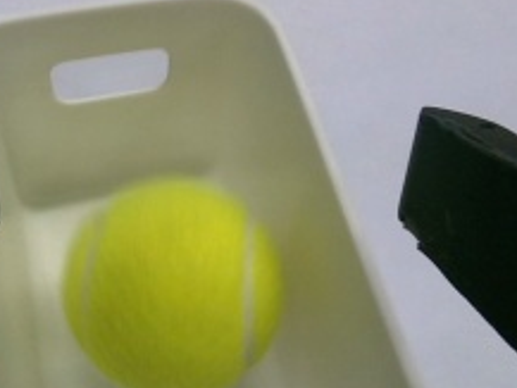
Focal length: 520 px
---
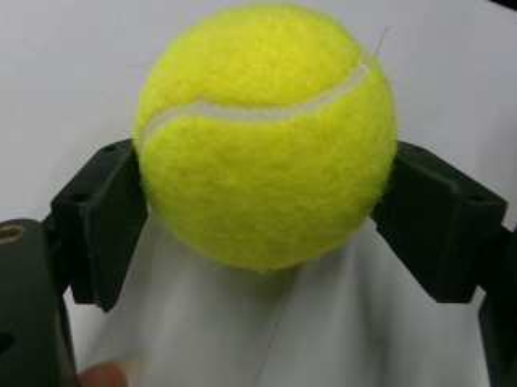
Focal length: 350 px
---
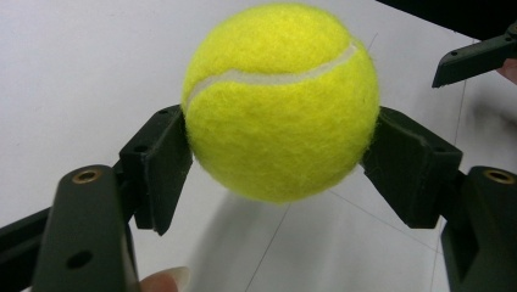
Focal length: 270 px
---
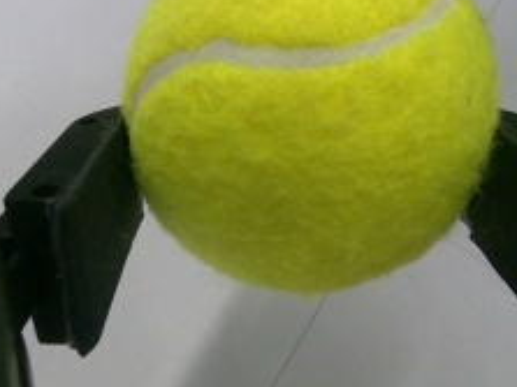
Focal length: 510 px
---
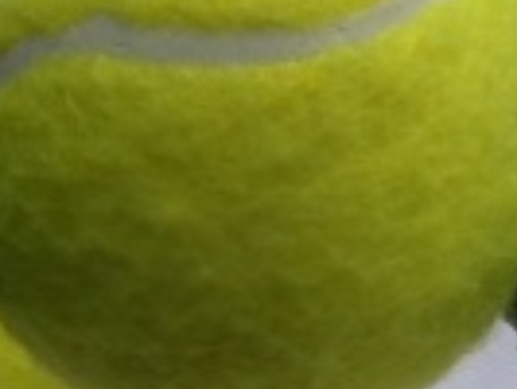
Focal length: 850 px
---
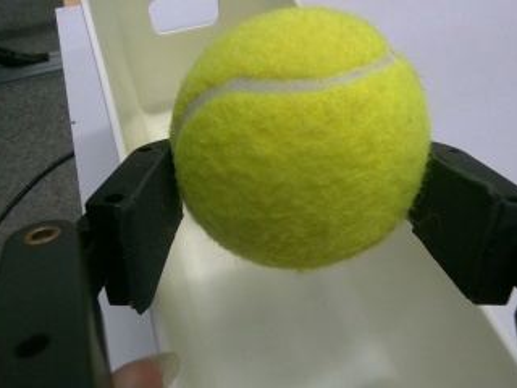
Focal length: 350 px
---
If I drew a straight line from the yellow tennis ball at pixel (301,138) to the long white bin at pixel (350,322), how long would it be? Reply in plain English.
Best guess: 15.2 centimetres.

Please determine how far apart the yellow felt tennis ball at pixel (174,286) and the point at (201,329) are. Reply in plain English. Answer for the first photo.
Approximately 1.5 centimetres.

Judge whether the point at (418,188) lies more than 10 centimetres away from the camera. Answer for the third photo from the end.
No

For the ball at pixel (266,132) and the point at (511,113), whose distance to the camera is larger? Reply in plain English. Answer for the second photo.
The point at (511,113).

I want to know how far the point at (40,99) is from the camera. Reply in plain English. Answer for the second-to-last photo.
6.3 centimetres, roughly.

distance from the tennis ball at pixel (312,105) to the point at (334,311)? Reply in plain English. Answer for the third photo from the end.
roughly 14.0 centimetres

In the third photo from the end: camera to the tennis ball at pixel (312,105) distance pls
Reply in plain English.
It's 5.8 centimetres away.

